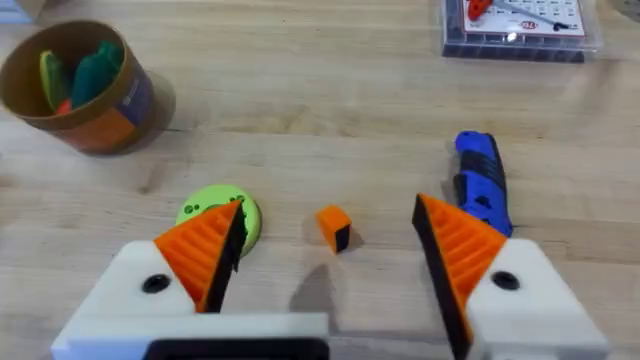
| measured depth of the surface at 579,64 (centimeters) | 47.9 |
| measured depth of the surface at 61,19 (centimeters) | 56.1 |
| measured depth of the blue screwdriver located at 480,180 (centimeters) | 38.4 |
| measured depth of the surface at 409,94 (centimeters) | 47.3 |
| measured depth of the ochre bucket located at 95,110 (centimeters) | 37.9 |
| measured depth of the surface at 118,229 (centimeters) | 41.8 |
